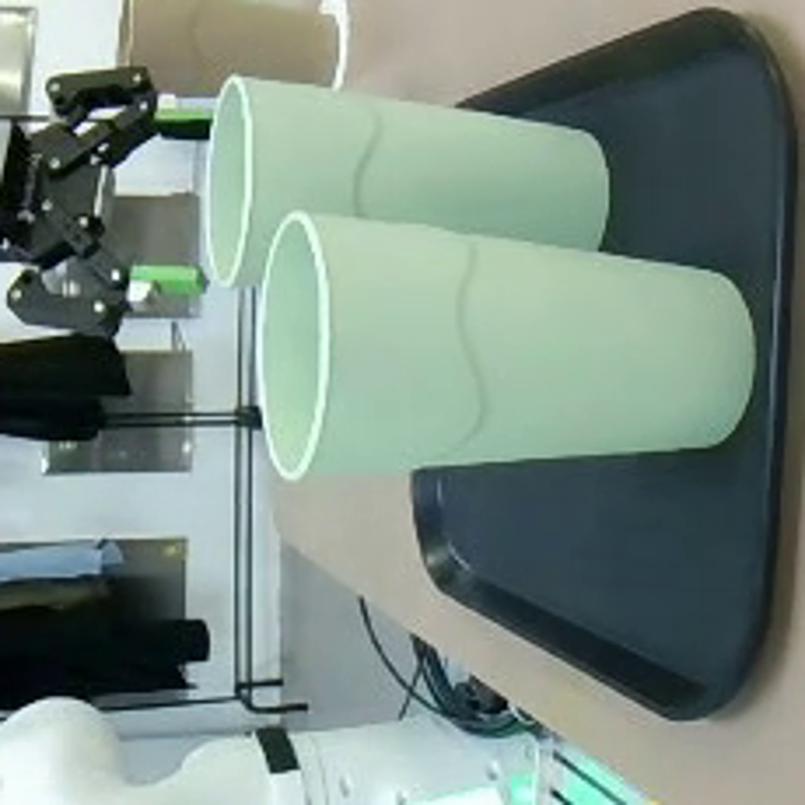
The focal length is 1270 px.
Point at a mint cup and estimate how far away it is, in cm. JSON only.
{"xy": [295, 148], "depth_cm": 45.3}
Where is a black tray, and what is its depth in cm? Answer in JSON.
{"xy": [631, 561], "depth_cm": 52.0}
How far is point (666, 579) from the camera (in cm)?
49.3
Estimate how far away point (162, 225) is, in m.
3.915
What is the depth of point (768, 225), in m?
0.417
